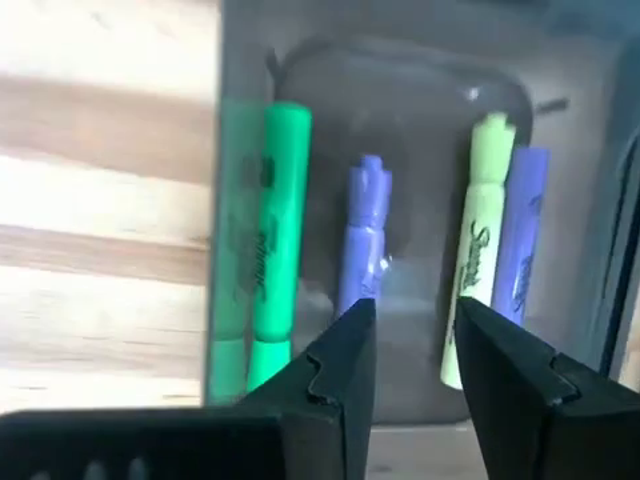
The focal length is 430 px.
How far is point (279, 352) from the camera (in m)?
0.184
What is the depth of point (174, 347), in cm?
19.0
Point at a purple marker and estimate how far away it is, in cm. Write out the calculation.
Position in the image: (364, 240)
Edge pixels: (346, 233), (385, 237)
Apparent size = sqrt((385 - 346)**2 + (237 - 233)**2) = 39 px
Physical size ~ 1.7 cm
Depth = focal length * physical size / apparent size = 430 * 1.7 / 39 = 18.7 cm
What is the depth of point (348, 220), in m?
0.191
